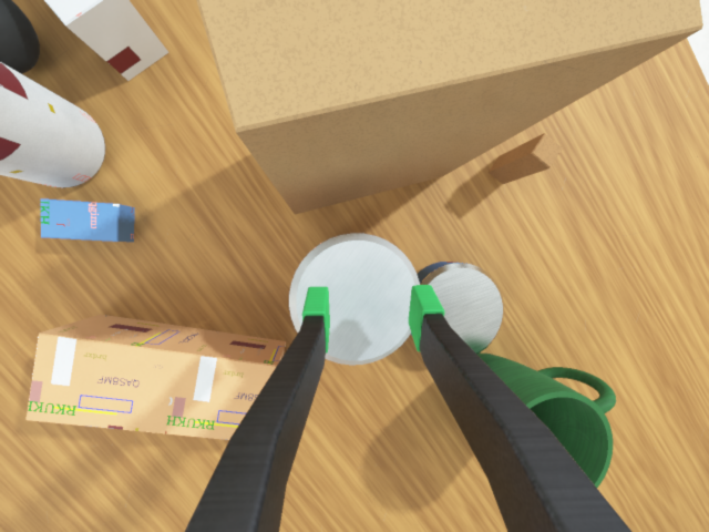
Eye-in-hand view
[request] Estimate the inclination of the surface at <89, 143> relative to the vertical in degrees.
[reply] 0
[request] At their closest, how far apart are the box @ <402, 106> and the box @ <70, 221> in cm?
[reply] 12.5
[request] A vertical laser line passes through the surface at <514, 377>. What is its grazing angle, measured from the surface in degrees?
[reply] 2
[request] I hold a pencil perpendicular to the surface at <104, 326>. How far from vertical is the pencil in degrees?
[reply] 90
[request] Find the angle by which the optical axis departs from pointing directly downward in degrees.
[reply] 8
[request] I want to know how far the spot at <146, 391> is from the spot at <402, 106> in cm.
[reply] 23.5
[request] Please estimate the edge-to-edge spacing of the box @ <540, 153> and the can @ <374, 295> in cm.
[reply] 13.6
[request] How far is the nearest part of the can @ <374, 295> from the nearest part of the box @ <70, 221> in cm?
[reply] 14.0
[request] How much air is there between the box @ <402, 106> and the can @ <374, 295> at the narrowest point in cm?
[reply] 3.0
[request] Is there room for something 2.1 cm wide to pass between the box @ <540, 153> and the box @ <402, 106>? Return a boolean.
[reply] true
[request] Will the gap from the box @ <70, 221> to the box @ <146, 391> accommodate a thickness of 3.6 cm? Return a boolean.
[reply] true
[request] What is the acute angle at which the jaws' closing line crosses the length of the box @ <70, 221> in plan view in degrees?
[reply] 4
